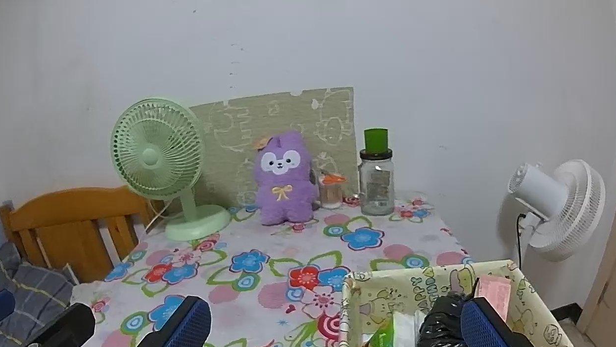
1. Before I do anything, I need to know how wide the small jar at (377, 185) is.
About 75 millimetres.
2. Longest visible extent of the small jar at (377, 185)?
About 188 millimetres.
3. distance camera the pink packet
About 253 millimetres.
